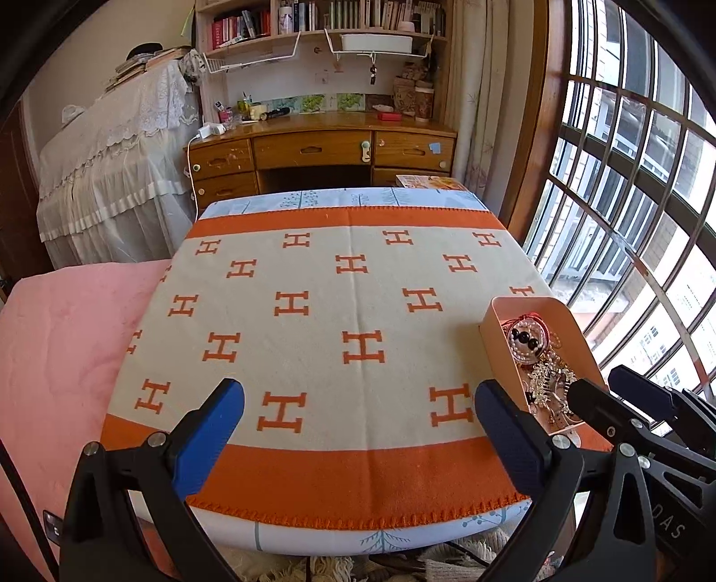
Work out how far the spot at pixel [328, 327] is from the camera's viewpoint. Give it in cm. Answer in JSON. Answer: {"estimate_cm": 33.2}
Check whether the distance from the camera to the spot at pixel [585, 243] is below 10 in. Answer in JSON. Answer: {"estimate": false}
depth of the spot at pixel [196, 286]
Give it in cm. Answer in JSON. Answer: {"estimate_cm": 38.2}
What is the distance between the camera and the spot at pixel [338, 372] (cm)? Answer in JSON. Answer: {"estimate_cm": 29.0}
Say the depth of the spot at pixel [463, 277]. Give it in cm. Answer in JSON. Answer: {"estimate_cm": 39.5}
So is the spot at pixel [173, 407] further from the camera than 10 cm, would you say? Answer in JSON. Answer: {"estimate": true}
